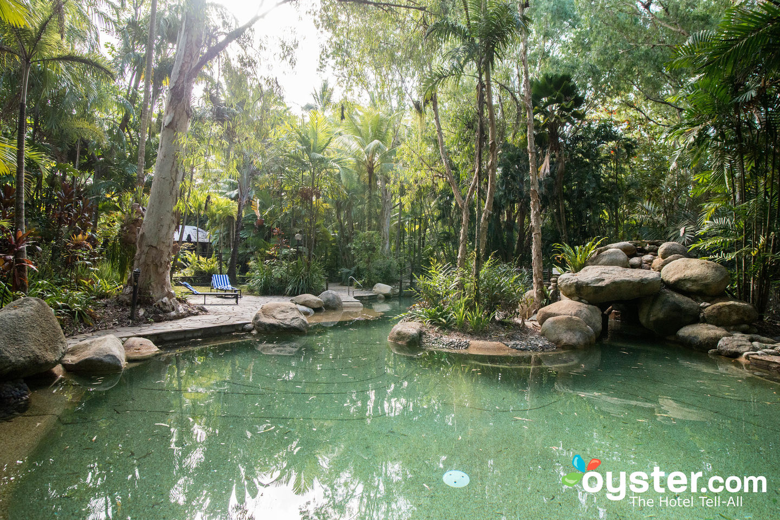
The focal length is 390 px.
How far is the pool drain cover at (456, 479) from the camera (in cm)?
288.1
